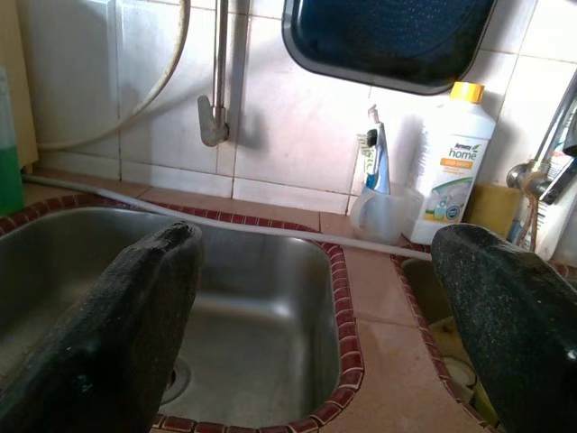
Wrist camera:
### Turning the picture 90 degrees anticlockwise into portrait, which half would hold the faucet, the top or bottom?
top

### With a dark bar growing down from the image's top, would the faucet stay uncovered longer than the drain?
no

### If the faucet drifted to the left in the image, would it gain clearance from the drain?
no

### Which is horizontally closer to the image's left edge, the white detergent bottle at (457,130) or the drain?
the drain

